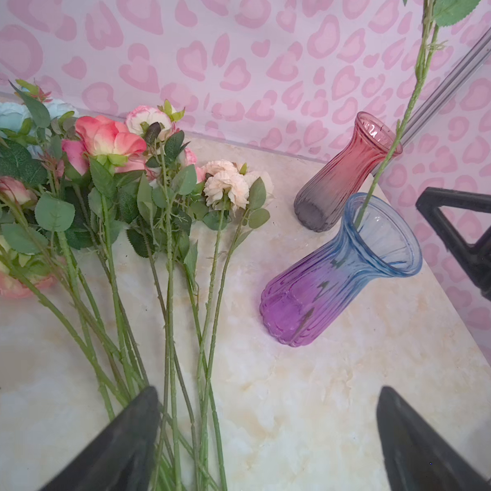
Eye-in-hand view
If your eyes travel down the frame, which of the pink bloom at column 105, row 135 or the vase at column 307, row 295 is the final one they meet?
the vase
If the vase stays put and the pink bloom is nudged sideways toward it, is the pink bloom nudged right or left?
right
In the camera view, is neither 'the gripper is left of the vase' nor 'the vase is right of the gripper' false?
yes
